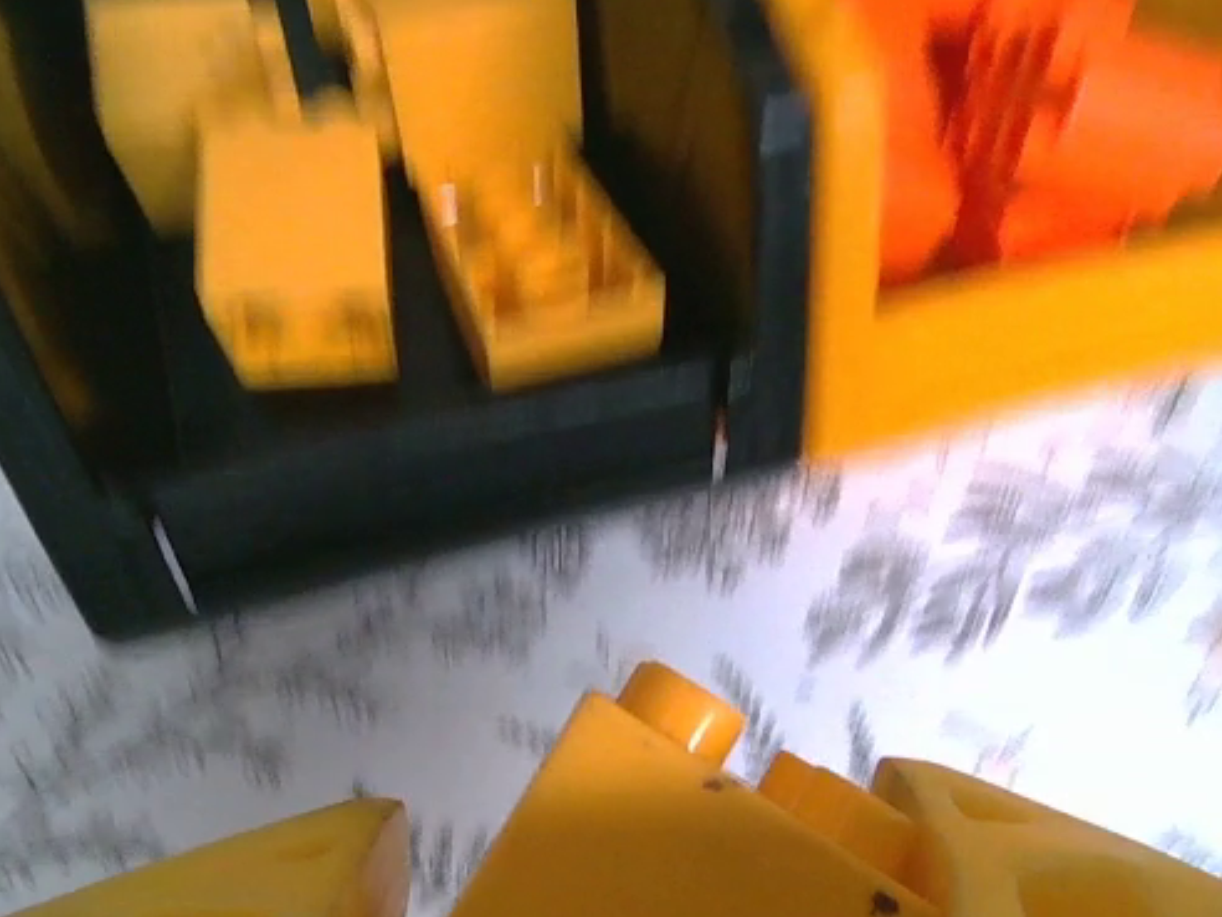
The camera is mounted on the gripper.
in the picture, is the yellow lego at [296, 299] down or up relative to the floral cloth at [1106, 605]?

up

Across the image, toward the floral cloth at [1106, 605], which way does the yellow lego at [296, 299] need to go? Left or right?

right

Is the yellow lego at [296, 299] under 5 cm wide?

yes

